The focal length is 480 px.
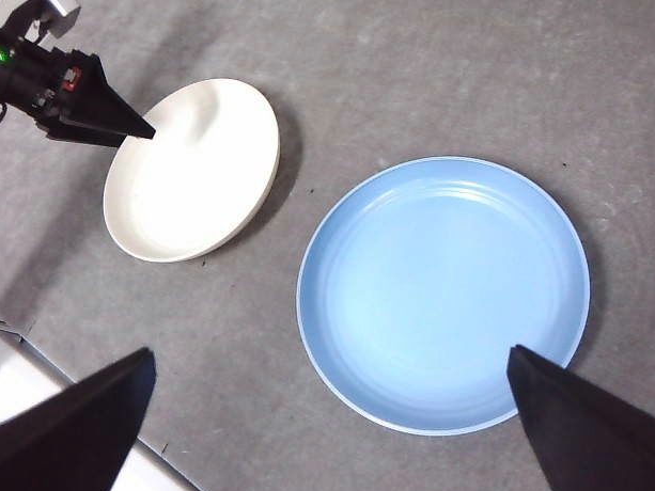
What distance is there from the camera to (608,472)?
0.275ft

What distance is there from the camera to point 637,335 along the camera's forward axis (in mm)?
298

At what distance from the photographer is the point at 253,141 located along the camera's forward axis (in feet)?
1.54

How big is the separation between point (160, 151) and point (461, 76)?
31.3 cm

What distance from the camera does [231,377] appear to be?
0.39 metres

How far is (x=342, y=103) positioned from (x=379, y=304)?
206 mm

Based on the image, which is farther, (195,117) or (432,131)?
(195,117)

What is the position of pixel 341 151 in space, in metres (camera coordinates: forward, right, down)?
(0.436, 0.013, -0.086)

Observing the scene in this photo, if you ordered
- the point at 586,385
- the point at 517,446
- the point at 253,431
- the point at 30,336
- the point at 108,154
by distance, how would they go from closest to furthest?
the point at 586,385
the point at 517,446
the point at 253,431
the point at 30,336
the point at 108,154

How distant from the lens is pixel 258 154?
0.46m

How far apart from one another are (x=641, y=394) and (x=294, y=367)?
0.23 metres

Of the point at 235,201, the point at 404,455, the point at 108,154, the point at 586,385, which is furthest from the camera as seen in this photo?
the point at 108,154

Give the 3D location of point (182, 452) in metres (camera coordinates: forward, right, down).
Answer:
(0.384, -0.115, 0.164)

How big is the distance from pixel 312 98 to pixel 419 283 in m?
0.22

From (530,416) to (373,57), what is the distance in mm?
418

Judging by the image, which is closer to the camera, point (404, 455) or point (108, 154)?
point (404, 455)

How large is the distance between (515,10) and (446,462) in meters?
0.38

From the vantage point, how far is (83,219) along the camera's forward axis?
0.54 meters

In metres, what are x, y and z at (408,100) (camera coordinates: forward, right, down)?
(0.429, 0.072, -0.129)

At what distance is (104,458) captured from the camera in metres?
0.10

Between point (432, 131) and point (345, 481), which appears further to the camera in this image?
point (432, 131)

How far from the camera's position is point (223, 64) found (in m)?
0.55

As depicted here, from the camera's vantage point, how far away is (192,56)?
1.881 ft
